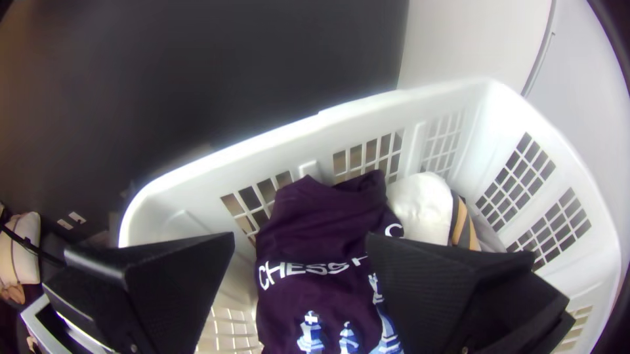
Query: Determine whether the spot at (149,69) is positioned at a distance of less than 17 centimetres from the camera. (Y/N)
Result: N
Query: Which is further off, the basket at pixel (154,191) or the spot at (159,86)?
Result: the spot at (159,86)
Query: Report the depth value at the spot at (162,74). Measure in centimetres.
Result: 31 centimetres
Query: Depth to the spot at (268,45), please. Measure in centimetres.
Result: 36 centimetres
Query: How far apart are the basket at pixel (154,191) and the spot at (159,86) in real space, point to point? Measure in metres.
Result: 0.26 metres
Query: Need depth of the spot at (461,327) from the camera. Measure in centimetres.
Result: 4 centimetres
